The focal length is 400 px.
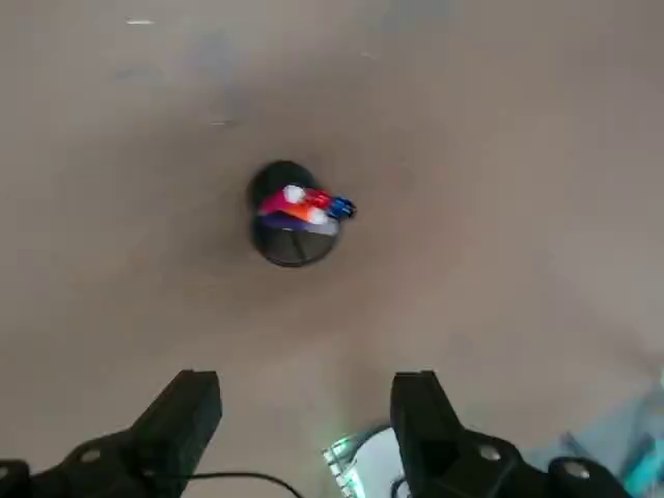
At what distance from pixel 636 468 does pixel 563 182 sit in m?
3.248

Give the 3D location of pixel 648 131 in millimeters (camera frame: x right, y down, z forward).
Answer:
(446, -174, 566)

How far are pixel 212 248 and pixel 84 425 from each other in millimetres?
318

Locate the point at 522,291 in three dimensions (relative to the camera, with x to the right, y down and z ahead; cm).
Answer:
(30.1, 6.1, 64.4)

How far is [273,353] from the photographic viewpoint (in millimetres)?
571

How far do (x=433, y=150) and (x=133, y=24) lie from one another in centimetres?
34.3

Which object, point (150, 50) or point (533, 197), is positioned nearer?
point (150, 50)

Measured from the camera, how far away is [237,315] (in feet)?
1.733

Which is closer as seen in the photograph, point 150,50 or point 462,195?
point 150,50

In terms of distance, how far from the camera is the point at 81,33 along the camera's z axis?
358mm

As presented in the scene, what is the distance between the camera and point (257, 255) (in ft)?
1.635

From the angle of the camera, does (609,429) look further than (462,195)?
Yes

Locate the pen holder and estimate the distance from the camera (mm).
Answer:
[294, 237], 405 mm

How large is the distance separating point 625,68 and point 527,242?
9.93 inches

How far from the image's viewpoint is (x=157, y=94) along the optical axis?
39.4 cm

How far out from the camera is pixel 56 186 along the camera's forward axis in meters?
0.406

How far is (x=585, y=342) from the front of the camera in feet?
2.461

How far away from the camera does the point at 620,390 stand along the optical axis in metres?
0.858
